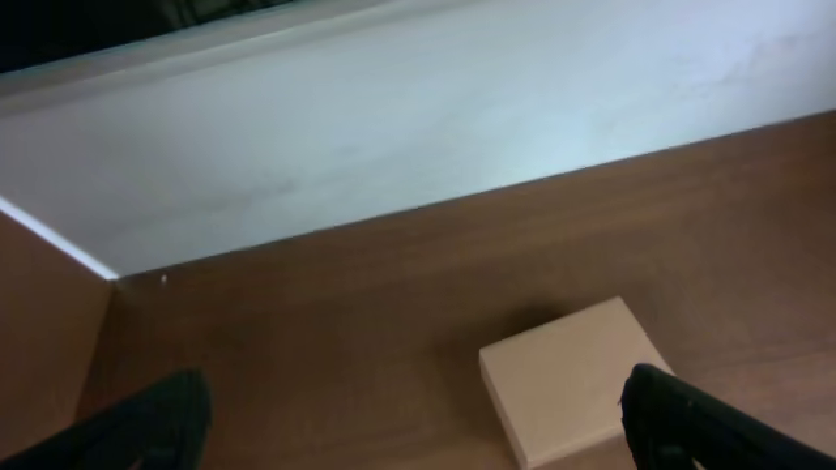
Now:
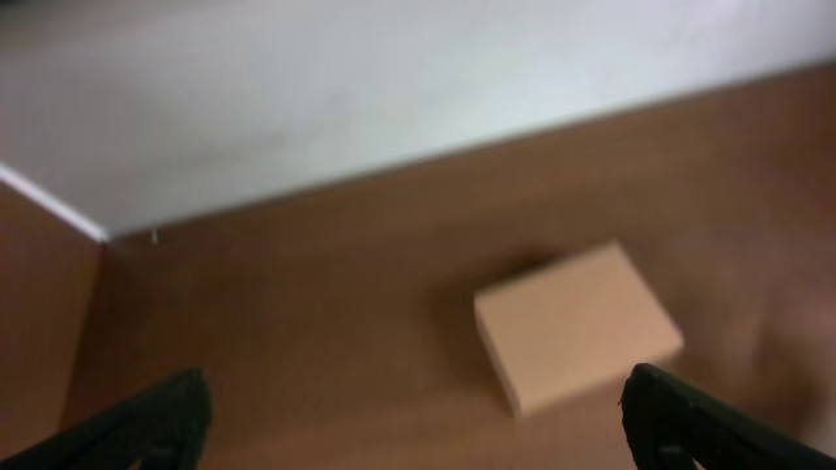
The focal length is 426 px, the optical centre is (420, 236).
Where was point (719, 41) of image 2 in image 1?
[714, 96]
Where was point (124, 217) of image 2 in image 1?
[136, 259]
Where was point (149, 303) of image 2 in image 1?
[156, 346]
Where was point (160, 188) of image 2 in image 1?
[172, 232]
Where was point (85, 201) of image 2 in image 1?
[99, 244]
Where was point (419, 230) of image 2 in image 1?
[425, 276]
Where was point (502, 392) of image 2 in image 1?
[507, 445]
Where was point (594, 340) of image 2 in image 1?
[600, 395]
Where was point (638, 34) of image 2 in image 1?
[636, 90]
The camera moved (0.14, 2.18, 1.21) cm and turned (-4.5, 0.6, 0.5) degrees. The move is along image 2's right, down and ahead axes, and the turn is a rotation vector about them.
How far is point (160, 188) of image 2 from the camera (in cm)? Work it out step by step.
In image 1: (172, 232)
Lens distortion: small
Without the rotation = (172, 232) rotated by (4.5, -0.6, -0.5) degrees = (165, 201)
Shift in y = 201 - 188 = 13 px
Pixels from centre = 201 - 236 = -35 px
Depth = (focal length * move down - pixels from centre * move ahead) / shift = (426 * 2.18 - (-35) * 1.21) / 13 = (928.68 - (-42.35)) / 13 = 971.03 / 13 = 74.7 cm
